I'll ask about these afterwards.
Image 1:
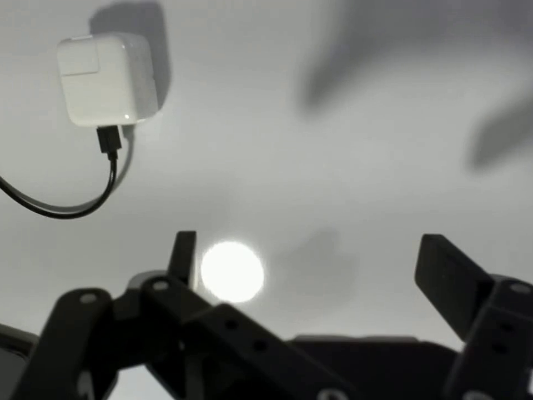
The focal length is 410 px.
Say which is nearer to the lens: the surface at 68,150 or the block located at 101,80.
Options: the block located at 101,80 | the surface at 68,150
the block located at 101,80
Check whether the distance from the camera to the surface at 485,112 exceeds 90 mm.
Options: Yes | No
Yes
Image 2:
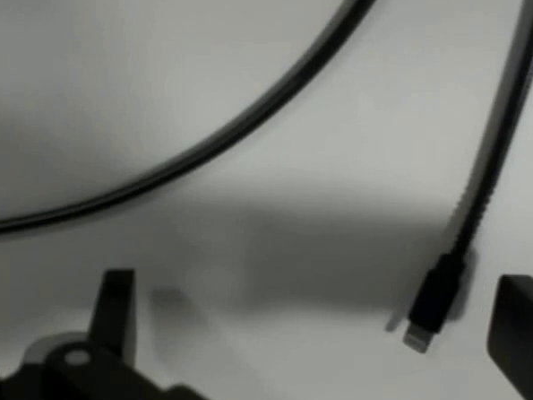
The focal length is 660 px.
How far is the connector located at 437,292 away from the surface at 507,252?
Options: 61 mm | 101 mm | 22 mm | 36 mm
22 mm
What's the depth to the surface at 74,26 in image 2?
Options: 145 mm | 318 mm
145 mm
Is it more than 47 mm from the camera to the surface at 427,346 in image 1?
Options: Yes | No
Yes
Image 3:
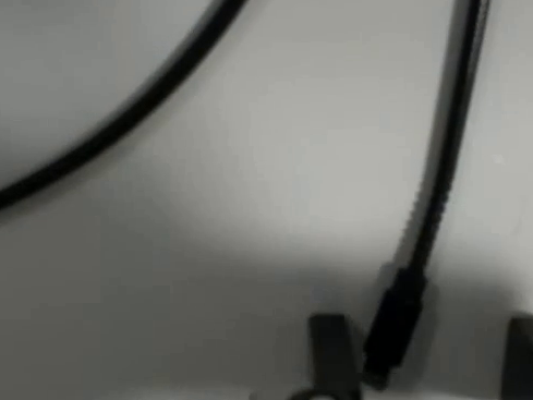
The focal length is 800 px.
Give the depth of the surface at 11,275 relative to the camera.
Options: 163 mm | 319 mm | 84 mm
163 mm
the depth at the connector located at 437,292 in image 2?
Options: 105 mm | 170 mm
170 mm
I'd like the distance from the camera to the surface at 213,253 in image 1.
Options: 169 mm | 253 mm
253 mm
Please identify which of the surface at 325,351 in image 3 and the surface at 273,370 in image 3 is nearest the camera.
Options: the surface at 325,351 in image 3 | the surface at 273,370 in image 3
the surface at 325,351 in image 3
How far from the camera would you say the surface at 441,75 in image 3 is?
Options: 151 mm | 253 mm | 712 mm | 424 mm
151 mm
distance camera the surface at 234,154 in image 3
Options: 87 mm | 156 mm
156 mm
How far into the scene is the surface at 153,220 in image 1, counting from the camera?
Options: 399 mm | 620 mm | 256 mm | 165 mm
256 mm
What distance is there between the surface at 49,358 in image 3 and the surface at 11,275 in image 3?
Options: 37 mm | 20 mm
20 mm
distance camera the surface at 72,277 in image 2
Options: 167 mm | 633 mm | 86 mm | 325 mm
167 mm
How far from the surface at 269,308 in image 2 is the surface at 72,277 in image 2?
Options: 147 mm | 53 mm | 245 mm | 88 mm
53 mm
